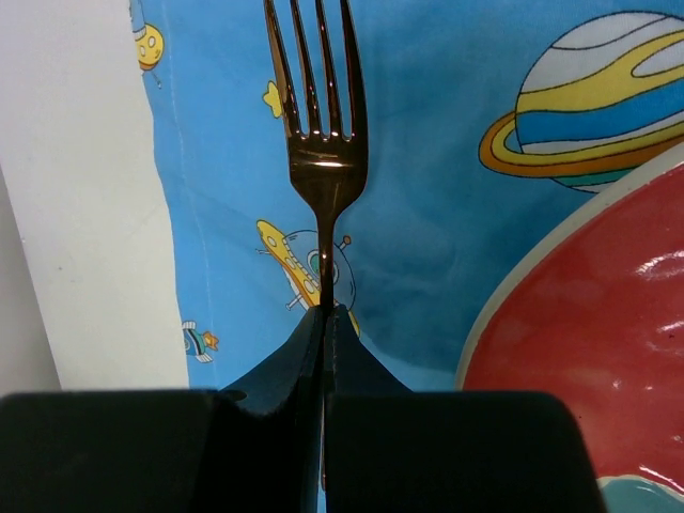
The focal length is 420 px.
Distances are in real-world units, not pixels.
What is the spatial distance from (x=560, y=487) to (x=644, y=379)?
0.095m

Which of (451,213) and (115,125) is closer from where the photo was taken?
(451,213)

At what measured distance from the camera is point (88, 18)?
0.205m

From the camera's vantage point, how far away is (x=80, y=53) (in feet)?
0.718

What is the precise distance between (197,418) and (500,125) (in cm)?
9.9

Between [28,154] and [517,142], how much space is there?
1.115 ft

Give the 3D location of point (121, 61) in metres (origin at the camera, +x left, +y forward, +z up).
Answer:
(0.107, 0.201, 0.095)

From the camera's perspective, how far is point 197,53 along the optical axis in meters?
0.162

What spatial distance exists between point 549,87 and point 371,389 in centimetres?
7.9

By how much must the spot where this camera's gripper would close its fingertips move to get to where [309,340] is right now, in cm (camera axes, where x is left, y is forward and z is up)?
(0.4, -4.1, -0.1)

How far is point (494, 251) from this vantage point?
118mm

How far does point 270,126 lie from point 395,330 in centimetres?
8.5

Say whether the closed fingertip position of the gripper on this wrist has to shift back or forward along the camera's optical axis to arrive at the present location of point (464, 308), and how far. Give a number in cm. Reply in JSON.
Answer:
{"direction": "back", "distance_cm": 2.0}

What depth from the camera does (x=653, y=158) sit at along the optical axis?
8.3cm

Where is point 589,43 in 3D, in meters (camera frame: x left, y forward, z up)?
(-0.053, 0.091, 0.047)

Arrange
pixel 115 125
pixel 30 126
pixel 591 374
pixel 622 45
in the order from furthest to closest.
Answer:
pixel 30 126 → pixel 115 125 → pixel 591 374 → pixel 622 45

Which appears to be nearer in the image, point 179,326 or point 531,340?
point 531,340

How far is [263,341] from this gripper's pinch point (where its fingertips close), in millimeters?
70

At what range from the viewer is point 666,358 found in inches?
3.86

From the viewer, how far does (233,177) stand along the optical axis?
17.4 cm

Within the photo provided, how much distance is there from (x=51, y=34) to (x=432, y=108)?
231 millimetres

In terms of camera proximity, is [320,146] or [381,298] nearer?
[320,146]

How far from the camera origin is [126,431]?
1.24 inches

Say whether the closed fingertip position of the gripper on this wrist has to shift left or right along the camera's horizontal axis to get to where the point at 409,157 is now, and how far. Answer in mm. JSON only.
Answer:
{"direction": "right", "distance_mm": 24}

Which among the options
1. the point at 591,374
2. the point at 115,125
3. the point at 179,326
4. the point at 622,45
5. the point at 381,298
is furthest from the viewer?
the point at 179,326

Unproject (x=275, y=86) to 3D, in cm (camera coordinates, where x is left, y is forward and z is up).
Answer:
(2.4, 14.4, 5.9)

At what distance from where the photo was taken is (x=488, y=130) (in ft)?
0.351
